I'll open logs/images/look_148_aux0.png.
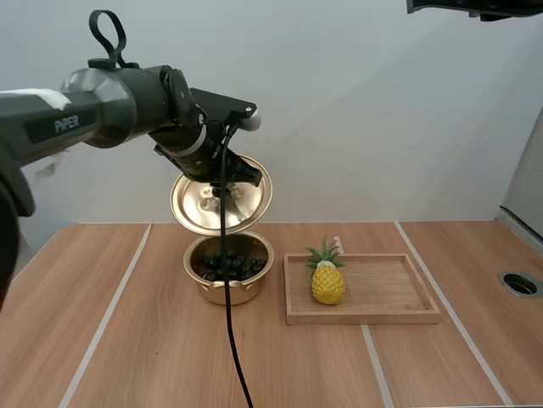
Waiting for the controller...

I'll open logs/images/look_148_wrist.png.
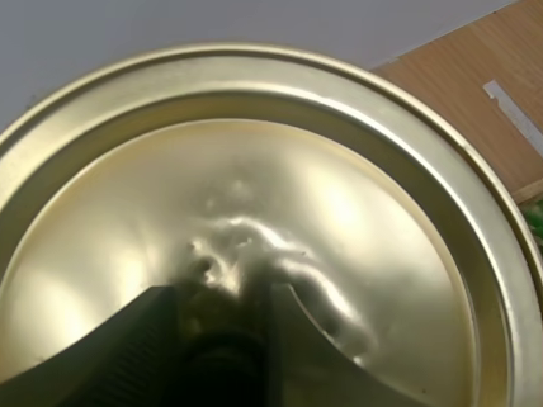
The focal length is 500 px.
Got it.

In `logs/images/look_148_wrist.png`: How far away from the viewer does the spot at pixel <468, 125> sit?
It's roughly 37.1 cm from the lens.

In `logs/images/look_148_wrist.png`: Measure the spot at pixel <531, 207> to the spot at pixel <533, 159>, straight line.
About 5.2 cm, straight-line.

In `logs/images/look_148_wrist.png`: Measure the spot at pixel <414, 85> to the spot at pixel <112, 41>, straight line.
About 23.5 cm apart.

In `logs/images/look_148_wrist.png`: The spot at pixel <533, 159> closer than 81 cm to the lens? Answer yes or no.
Yes.

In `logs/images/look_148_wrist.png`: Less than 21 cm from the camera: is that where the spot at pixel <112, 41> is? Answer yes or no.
No.

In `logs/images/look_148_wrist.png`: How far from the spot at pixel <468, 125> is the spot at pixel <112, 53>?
roughly 25.8 cm

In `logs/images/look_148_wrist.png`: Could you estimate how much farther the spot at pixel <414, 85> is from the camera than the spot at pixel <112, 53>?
Just about 11.4 cm.

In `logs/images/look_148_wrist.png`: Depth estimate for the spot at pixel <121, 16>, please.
I'd say 25.9 cm.

